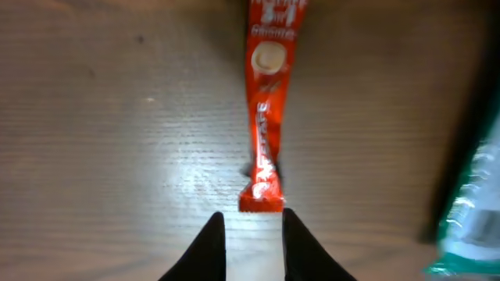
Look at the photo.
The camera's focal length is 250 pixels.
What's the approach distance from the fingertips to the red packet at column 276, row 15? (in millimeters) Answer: Only counting the approach direction, the red packet at column 276, row 15 is forward of the fingertip plane by 79 mm.
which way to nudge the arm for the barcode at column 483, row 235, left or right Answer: For alignment with the barcode at column 483, row 235, the direction of travel is right.
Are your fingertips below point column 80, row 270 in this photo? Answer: No.
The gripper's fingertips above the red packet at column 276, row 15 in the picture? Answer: No.
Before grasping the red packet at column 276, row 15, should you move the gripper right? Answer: Yes
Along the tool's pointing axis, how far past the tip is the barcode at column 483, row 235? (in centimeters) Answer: Only counting the approach direction, the barcode at column 483, row 235 is forward of the fingertip plane by 5 cm.
